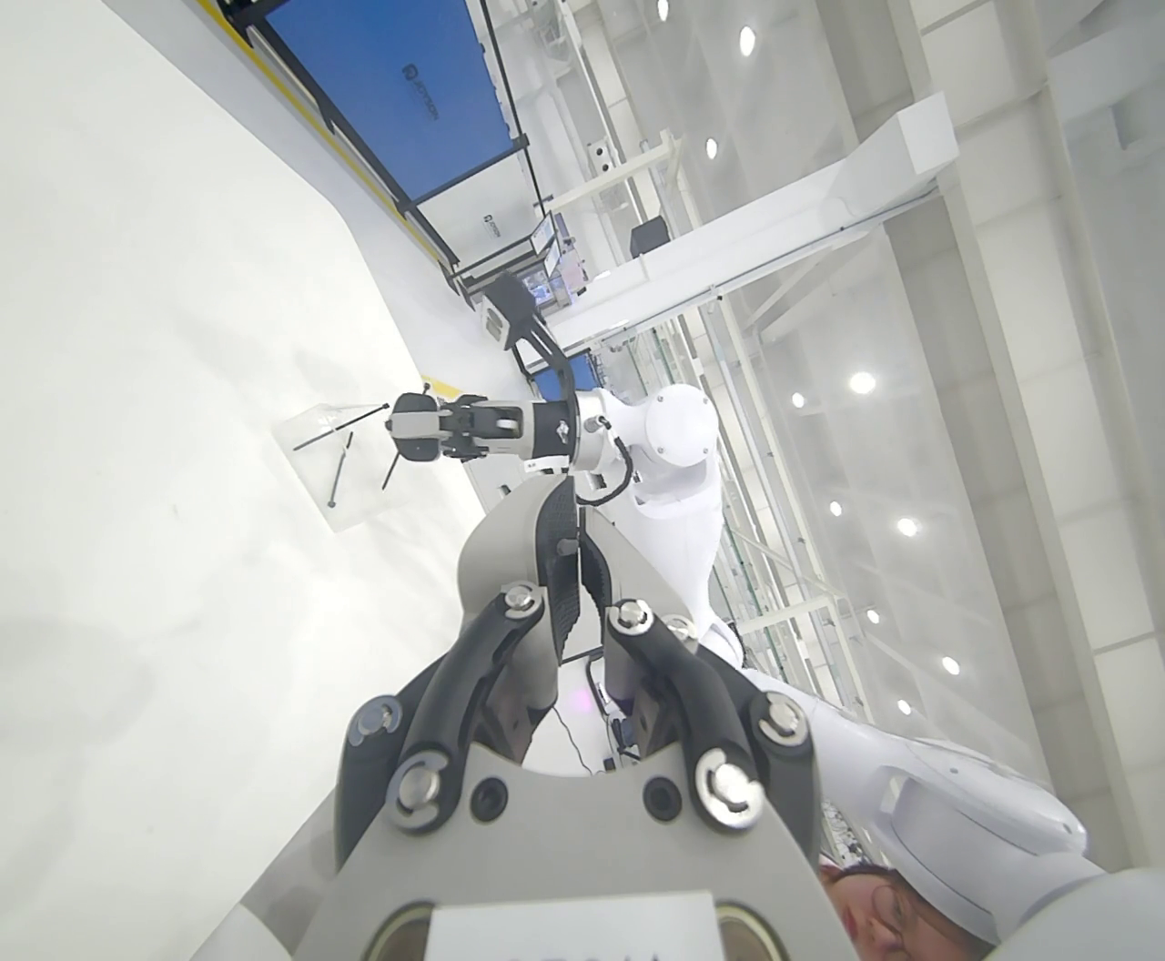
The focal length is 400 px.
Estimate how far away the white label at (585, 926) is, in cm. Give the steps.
Real span ~ 3.2 cm
Edges: (430, 926), (716, 926)
Span in pixels = 716 - 430 = 286 px
Depth = focal length * real span / span in pixels = 400 * 3.2 / 286 = 4.5 cm
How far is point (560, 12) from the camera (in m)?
3.456
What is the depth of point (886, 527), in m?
3.650
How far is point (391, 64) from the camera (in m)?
1.638
